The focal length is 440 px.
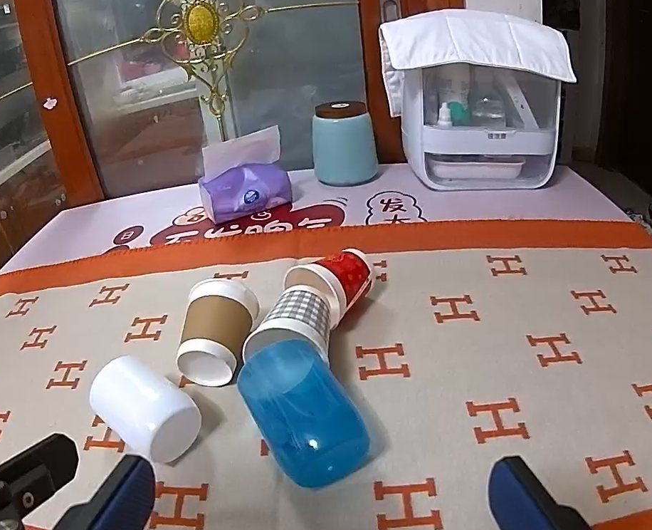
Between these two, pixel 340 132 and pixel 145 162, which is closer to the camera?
pixel 340 132

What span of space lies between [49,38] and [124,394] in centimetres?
80.5

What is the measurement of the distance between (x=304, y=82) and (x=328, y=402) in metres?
0.69

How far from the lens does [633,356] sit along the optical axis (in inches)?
14.16

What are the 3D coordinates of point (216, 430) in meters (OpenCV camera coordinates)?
(-0.095, 0.139, 0.344)

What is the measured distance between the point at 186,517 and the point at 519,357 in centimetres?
32.8

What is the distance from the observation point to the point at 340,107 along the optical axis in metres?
0.72

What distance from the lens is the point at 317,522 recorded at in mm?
266

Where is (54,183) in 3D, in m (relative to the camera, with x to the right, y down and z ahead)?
(-1.332, -0.457, 1.843)

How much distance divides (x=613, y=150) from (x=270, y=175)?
3.18 metres

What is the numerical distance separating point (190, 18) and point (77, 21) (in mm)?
253

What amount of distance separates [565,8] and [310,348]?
11.068 ft

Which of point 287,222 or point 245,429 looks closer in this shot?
point 245,429

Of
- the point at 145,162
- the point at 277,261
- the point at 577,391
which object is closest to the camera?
the point at 577,391

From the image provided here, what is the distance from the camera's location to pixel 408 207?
66.6 centimetres

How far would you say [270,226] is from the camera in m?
0.66

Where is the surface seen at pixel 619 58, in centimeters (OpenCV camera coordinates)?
(211.2, -162.6, 240.6)

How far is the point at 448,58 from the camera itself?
0.56 metres

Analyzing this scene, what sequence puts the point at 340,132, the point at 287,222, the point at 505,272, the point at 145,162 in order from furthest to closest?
the point at 145,162 → the point at 340,132 → the point at 287,222 → the point at 505,272

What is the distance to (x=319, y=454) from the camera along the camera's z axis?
27.3 centimetres

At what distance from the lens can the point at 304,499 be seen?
0.28m

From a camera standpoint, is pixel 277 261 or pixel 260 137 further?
pixel 260 137

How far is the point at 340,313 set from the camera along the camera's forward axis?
409mm
